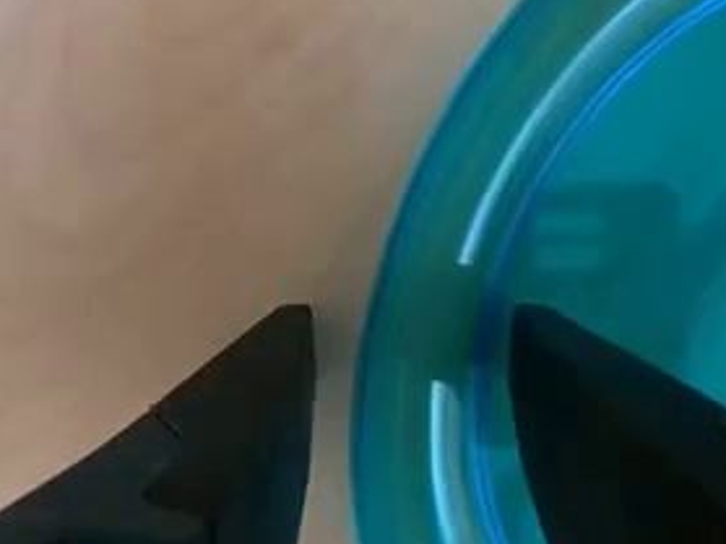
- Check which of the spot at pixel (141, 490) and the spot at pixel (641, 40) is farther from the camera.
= spot at pixel (641, 40)
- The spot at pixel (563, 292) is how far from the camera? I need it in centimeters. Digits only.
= 9.9
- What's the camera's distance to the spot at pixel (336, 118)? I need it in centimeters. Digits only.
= 8.8
